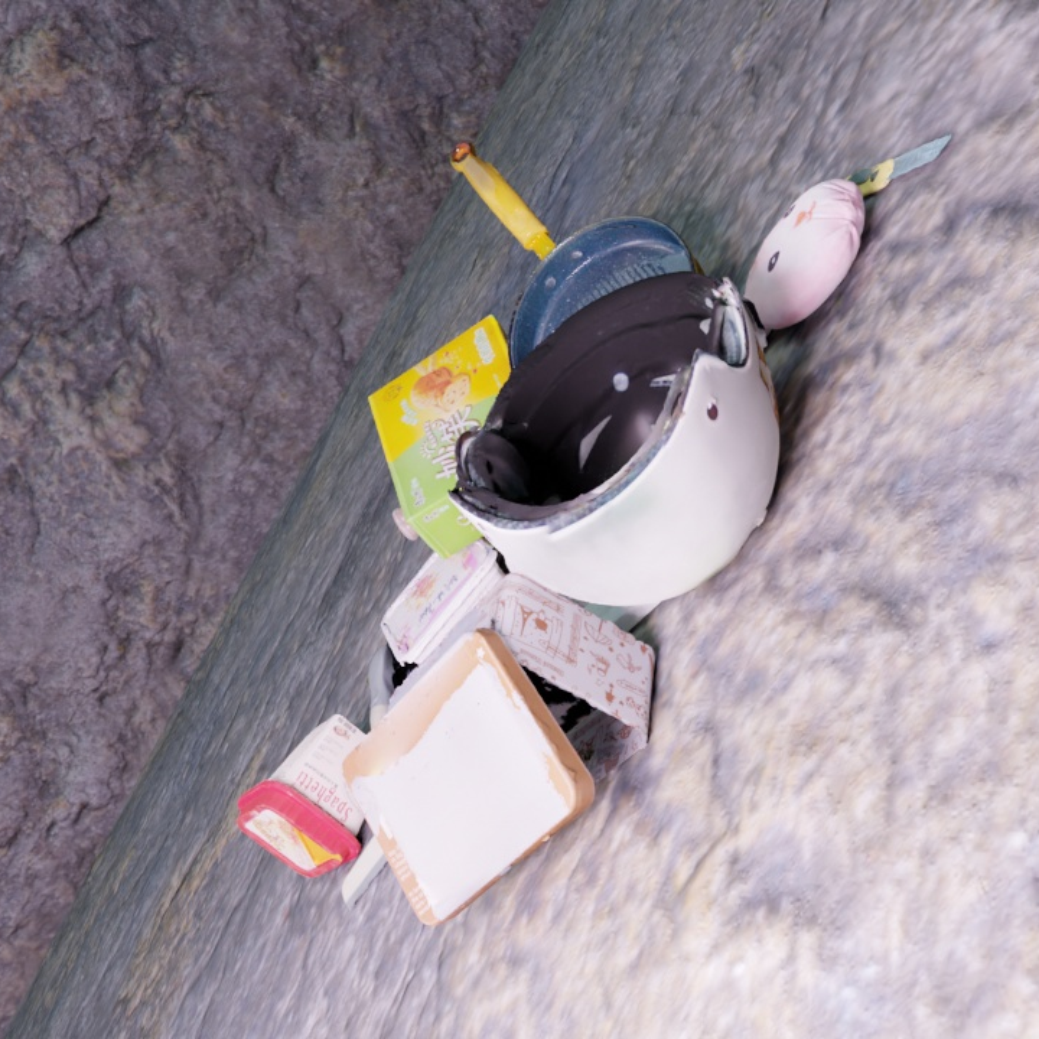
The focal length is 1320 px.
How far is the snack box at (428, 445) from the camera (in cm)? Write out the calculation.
Edges: (448, 341), (448, 556)
Physical size ≈ 20.8 cm
Size in pixels = 556 - 341 = 215 px
Distance = focal length · physical size / size in pixels = 1320 · 20.8 / 215 = 127.7 cm
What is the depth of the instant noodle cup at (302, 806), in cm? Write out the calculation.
Edges: (320, 724), (319, 876)
Physical size ≈ 15.0 cm
Size in pixels = √((320 - 319)² + (876 - 724)²) = 152 px
Distance = focal length · physical size / size in pixels = 1320 · 15.0 / 152 = 130.3 cm
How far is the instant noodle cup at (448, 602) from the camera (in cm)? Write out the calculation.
Edges: (488, 544), (388, 647)
Physical size ≈ 13.9 cm
Size in pixels = √((488 - 388)² + (647 - 544)²) = 144 px
Distance = focal length · physical size / size in pixels = 1320 · 13.9 / 144 = 127.4 cm
